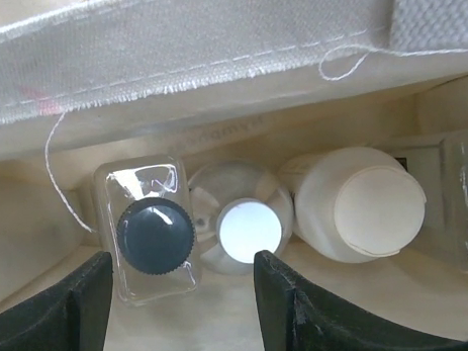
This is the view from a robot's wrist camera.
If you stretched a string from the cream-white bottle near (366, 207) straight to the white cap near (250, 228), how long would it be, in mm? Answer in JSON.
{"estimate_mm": 64}
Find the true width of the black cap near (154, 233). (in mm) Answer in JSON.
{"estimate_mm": 33}
